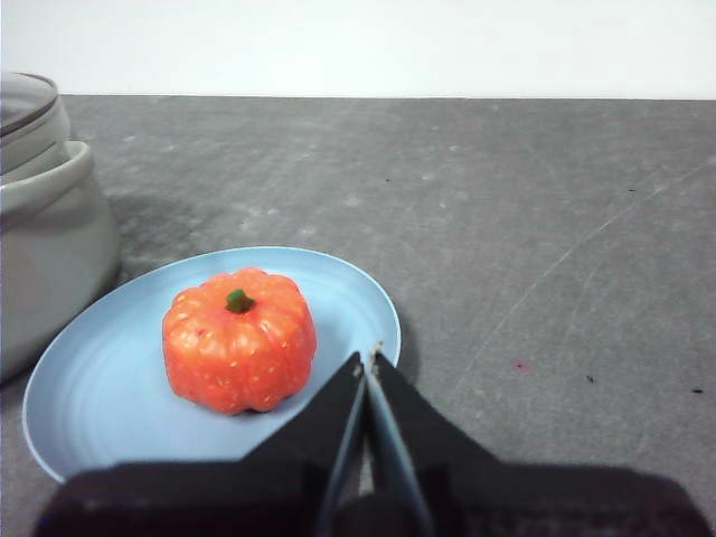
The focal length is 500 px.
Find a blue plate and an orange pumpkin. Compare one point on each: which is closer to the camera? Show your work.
Blue plate: at (100, 391), depth ≈ 28.5 cm
Orange pumpkin: at (237, 337), depth ≈ 24.0 cm
Depths: 24.0 < 28.5
Closer: orange pumpkin
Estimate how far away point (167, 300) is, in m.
0.34
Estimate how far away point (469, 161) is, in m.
0.53
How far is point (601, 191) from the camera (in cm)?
45.5
